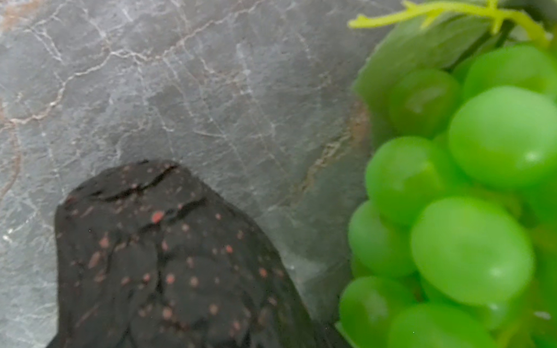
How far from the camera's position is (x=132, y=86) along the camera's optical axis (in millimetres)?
107

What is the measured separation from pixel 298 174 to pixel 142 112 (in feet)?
0.174

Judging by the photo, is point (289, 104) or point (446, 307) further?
point (289, 104)

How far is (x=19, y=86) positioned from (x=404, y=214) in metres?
0.112

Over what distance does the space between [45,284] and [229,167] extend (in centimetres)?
6.7

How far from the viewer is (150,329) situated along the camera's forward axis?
6.5 cm

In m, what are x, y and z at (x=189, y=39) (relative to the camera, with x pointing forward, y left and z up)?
(0.110, 0.028, 0.040)

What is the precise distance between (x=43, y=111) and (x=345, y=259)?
10.5 cm

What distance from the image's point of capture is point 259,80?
0.383ft

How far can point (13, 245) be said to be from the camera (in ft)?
0.333

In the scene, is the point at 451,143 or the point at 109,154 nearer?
the point at 451,143

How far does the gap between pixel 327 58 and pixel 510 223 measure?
6.7 centimetres

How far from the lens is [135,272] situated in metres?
0.069

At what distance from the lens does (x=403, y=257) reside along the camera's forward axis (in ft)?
0.307

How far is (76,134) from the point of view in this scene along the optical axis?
0.104 meters

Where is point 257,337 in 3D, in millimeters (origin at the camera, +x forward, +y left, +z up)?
(71, 5, -27)

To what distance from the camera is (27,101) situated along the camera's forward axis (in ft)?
0.326

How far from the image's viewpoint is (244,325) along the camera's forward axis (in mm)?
70

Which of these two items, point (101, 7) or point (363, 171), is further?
point (363, 171)

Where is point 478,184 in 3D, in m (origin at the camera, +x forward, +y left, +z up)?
(0.083, -0.037, -0.001)
